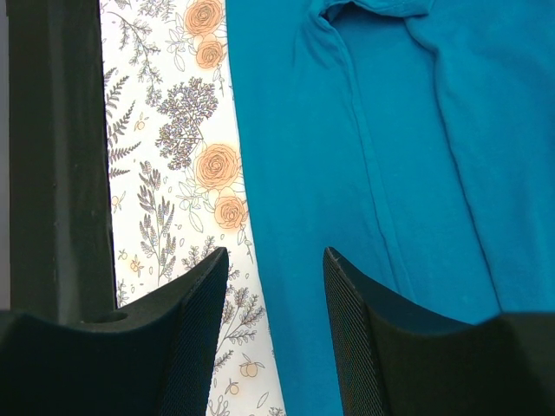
Figure out the depth difference between the point at (211, 395) and the closer point at (205, 295)
[A] 70.5 cm
[B] 32.9 cm
[C] 15.3 cm
[D] 151.0 cm
[C]
Is the camera closer to the point at (257, 103) than to the point at (52, 161)?
[A] Yes
[B] No
[A]
Let me know the depth of the point at (211, 235).
[A] 27.6 cm
[B] 47.8 cm
[C] 82.7 cm
[A]
If you measured straight from the point at (52, 161) to the point at (192, 168) with a ruler, what would you get?
[A] 8.0 cm
[B] 4.0 cm
[C] 2.0 cm
[D] 16.0 cm
[D]
Give an estimate of the distance between the point at (274, 395) and the point at (211, 395).
[A] 7.6 cm
[B] 3.3 cm
[C] 5.0 cm
[C]
